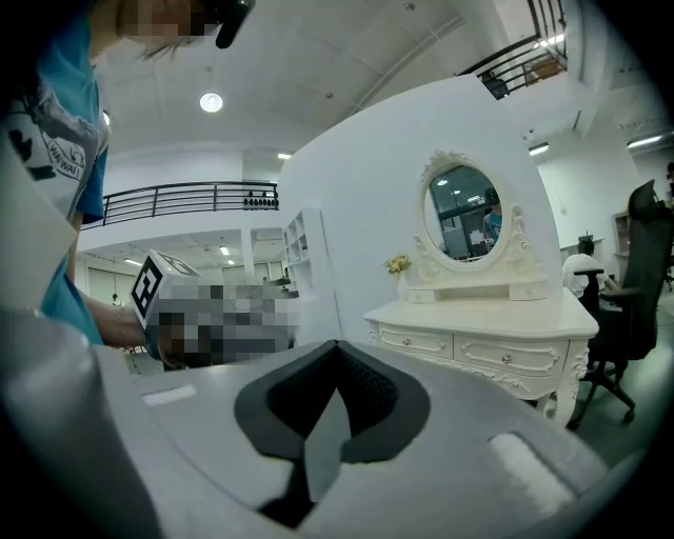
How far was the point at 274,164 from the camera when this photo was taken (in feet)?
13.771

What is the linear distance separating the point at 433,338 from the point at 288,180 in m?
3.371

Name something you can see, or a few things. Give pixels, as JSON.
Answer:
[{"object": "table", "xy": [483, 326]}]

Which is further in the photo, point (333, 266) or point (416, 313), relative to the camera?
point (333, 266)

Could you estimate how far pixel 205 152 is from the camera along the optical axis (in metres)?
2.983

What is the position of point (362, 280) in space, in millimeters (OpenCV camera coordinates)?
(239, 156, 1478)

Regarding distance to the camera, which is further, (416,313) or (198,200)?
(198,200)

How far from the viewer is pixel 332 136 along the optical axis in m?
1.583

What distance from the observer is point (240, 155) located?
137.40 inches

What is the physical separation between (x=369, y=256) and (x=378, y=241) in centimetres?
16.9

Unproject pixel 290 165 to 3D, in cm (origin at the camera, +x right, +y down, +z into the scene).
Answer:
(-91.8, -191.5, 276.8)

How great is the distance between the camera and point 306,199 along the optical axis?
2.266m

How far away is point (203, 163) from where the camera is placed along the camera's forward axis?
9.727 ft

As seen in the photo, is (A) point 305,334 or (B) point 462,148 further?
(A) point 305,334

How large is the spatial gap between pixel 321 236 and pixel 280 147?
12.823ft

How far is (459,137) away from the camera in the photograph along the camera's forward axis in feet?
1.982

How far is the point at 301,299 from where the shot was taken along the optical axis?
1961 millimetres

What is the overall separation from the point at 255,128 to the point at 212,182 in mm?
1873
